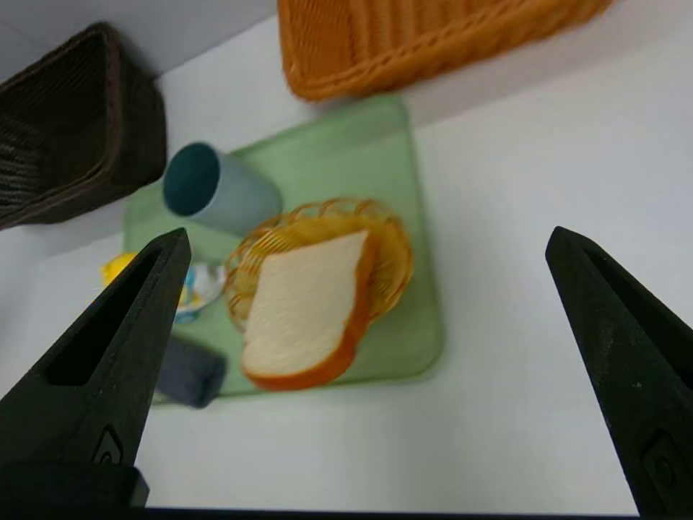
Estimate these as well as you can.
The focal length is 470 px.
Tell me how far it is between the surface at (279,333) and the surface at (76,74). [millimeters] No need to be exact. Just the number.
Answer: 467
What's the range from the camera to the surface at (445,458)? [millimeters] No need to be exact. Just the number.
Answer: 368
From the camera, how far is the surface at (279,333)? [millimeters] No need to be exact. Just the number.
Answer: 360
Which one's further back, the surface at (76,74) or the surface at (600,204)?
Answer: surface at (76,74)
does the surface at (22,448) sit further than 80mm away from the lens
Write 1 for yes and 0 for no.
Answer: 0
